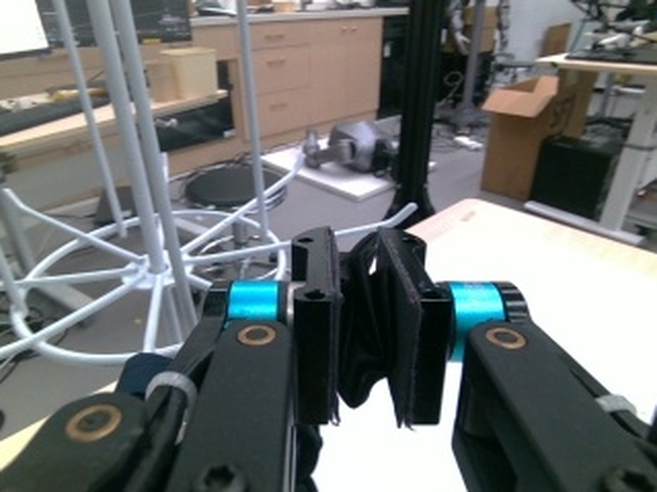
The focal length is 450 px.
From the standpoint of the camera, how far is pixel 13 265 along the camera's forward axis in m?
1.629

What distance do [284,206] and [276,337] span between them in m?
2.204

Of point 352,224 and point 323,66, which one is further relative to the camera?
point 323,66

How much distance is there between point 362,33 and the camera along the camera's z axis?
10.546 ft

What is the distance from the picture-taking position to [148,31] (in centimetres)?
161.8

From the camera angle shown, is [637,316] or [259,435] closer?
[259,435]

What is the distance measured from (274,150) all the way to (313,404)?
2977 mm

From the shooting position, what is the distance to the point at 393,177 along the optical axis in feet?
7.966

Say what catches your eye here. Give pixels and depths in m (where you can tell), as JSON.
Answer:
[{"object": "dark cloth", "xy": [368, 316], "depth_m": 0.098}, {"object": "wire rack", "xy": [138, 271]}]

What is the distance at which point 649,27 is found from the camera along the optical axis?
2144 millimetres

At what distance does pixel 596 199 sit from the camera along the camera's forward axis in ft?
6.456

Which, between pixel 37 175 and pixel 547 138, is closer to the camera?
pixel 37 175

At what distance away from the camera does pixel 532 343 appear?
0.070 metres

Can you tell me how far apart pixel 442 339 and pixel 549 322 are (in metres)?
0.438

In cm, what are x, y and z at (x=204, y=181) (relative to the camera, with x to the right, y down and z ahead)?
(-39.8, -20.7, 141.2)

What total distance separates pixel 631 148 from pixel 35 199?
2248mm

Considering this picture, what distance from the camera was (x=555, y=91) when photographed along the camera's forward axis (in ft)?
6.751

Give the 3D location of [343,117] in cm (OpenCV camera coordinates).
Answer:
(11.4, -97.4, 339.0)
